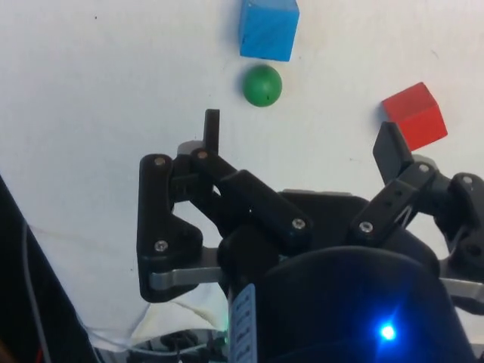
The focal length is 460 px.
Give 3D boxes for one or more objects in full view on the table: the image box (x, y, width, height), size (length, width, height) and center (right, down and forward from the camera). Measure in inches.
green ball: [243, 65, 39, 42]; [1.6, 1.3, 1.6]; [0.8, -4.3, 19.6] in
red cube: [383, 82, 65, 69]; [1.9, 1.9, 2.0]; [7.7, -3.0, 20.7] in

